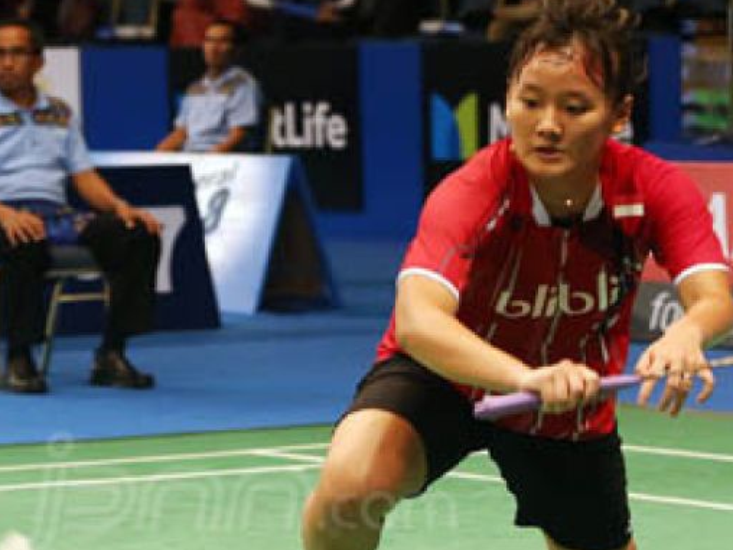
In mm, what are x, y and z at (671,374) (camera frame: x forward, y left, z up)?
(5065, -563, -184)

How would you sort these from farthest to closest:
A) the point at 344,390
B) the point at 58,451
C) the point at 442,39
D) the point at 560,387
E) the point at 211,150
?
the point at 442,39
the point at 211,150
the point at 344,390
the point at 58,451
the point at 560,387

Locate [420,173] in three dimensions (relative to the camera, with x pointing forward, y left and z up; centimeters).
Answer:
(2057, -41, 76)

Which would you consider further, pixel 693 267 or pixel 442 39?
pixel 442 39

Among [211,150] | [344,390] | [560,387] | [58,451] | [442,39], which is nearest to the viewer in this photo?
[560,387]

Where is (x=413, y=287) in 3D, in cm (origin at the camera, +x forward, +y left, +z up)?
(539, -9, -3)

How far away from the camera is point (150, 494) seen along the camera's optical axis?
9223 millimetres

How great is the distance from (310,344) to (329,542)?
8601 mm

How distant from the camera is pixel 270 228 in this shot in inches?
614

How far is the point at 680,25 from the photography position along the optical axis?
64.9ft

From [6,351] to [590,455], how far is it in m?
7.49

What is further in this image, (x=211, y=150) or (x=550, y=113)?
(x=211, y=150)

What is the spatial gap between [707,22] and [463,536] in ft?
27.7

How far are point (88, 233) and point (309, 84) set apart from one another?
8795mm

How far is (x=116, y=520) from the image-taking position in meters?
8.63

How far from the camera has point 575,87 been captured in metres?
5.39

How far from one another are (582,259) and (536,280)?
4.1 inches

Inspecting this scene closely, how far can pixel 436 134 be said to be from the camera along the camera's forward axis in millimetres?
20369

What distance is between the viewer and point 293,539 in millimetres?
8231

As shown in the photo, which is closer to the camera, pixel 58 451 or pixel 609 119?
pixel 609 119

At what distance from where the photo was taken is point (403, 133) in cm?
2070

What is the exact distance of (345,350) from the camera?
1390 cm

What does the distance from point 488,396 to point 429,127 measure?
14.7 m
